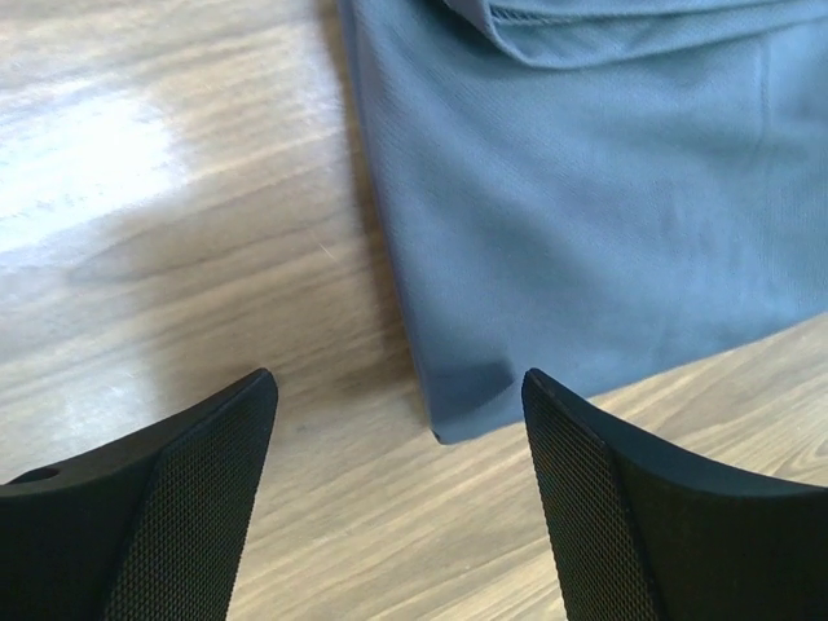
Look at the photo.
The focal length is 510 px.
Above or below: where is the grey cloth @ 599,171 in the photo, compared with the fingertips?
above
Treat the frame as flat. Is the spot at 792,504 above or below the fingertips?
below
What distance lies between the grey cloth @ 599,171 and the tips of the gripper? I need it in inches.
3.3 inches
